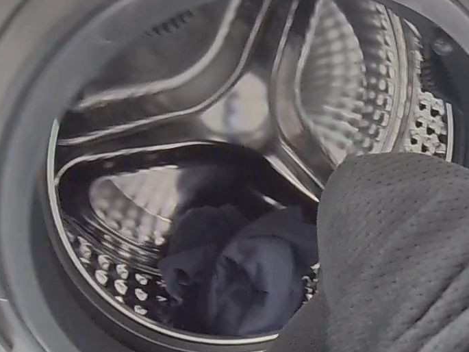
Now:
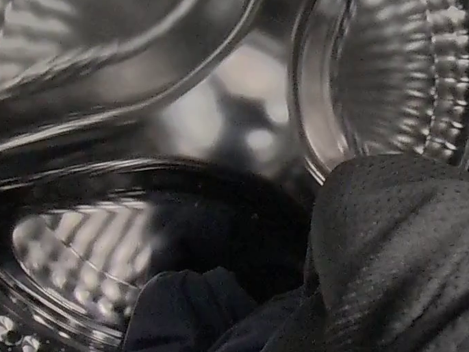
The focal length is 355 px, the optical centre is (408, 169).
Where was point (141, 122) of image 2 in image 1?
[181, 120]
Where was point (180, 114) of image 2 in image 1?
[206, 116]
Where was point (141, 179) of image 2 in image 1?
[182, 152]
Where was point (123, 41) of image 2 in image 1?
[173, 75]
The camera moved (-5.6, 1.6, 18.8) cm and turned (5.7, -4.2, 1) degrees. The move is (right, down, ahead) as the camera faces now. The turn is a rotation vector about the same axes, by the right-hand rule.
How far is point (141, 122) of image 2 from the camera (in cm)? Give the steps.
Match in image 1: (181, 120)
Lens distortion: too large to triangulate
Depth ≈ 19.5 cm
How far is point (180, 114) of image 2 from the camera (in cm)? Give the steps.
Match in image 1: (206, 116)
Lens distortion: too large to triangulate
Depth ≈ 20.5 cm
